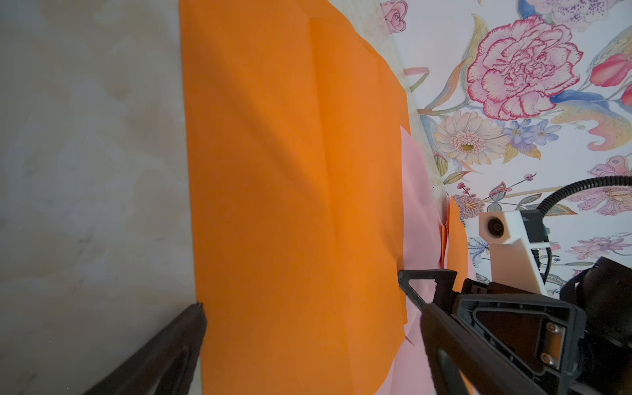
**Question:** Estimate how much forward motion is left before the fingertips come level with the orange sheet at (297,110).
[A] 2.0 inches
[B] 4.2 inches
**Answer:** B

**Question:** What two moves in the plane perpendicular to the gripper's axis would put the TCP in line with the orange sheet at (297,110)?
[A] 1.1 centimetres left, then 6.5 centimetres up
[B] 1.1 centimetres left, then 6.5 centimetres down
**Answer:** A

